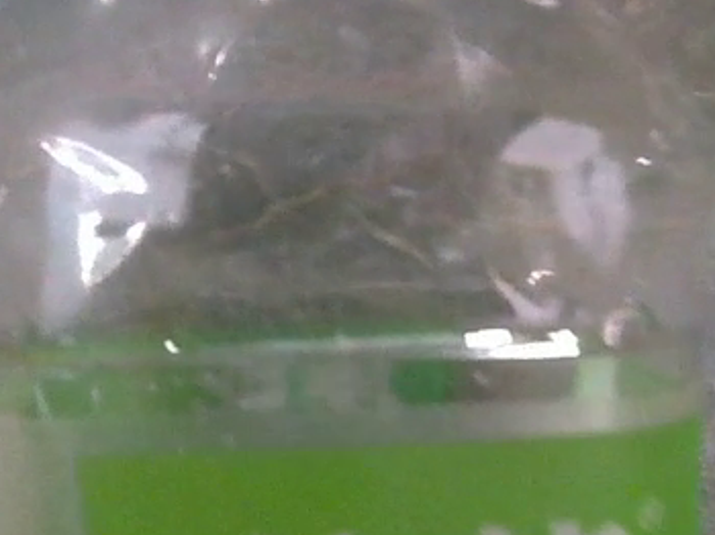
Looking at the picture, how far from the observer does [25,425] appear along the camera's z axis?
4.8cm

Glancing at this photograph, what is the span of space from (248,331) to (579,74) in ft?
0.223

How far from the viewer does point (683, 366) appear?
0.346 ft

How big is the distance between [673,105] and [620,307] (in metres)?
0.026

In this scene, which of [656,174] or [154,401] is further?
[656,174]

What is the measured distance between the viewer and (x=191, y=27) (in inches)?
3.88

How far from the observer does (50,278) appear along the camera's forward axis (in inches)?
3.84

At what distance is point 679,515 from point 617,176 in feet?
0.196

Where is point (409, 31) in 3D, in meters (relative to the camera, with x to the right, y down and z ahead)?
(0.006, -0.028, 0.098)

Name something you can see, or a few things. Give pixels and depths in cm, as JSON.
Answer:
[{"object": "green label", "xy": [364, 523], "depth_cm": 4.7}]

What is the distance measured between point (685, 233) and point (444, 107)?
0.037 m

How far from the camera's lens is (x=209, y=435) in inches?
1.84

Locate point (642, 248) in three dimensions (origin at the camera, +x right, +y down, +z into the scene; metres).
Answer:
(0.037, -0.002, 0.105)

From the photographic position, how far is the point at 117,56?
0.099 meters

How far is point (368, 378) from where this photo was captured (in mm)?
47

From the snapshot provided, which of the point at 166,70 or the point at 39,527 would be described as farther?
the point at 166,70

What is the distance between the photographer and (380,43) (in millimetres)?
97
